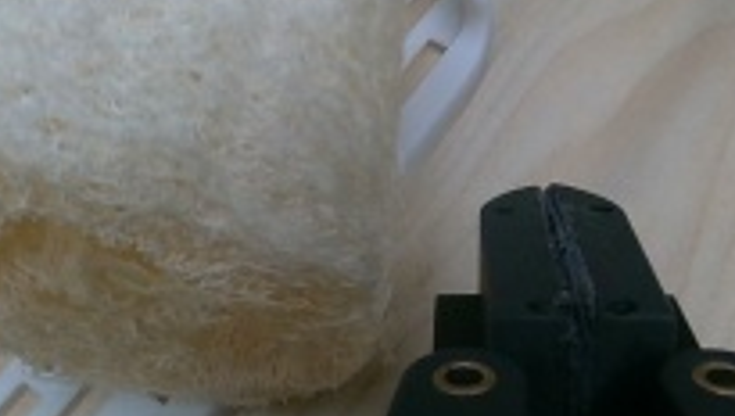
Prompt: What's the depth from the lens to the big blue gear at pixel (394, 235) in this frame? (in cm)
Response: Big blue gear not found.

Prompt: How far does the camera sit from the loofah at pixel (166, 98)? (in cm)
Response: Around 9.3cm.

